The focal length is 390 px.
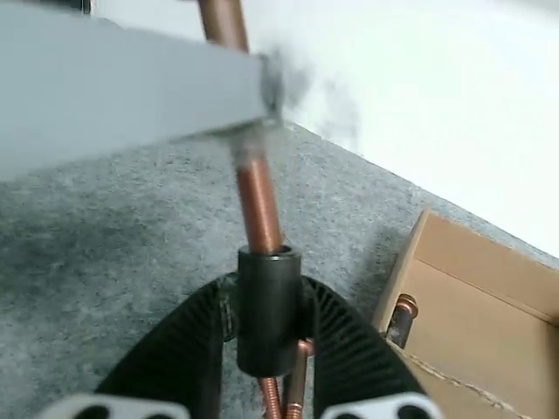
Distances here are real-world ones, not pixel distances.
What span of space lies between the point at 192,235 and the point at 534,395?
0.857ft

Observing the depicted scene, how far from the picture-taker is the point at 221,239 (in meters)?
0.303

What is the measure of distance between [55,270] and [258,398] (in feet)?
0.478

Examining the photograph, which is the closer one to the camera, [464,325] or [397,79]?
[464,325]

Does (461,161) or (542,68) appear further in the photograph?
(461,161)

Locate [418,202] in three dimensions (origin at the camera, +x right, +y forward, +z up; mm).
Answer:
(142, 434, 8)

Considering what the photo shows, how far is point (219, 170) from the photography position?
1.260 ft

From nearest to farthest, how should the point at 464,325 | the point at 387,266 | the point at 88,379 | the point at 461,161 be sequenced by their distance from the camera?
the point at 88,379 < the point at 464,325 < the point at 387,266 < the point at 461,161

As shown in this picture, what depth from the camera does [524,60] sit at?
1.212 ft

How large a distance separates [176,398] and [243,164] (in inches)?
2.30

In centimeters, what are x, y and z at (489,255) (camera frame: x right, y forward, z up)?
(16.1, 31.8, -3.6)

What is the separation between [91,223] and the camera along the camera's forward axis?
283mm

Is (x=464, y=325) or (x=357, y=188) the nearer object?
(x=464, y=325)

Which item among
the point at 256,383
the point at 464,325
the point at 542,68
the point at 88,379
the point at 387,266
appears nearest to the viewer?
the point at 88,379

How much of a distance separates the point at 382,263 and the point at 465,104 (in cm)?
20.2

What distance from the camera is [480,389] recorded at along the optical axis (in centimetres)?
25.0

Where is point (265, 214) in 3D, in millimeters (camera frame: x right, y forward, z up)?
(-7, 105, -1)

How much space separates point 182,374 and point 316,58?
45.7 centimetres

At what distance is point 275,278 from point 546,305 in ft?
1.004

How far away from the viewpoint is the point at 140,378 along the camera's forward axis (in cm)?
7.8

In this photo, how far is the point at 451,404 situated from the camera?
0.672ft

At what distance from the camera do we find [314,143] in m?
0.489

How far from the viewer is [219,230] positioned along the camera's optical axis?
0.312 meters
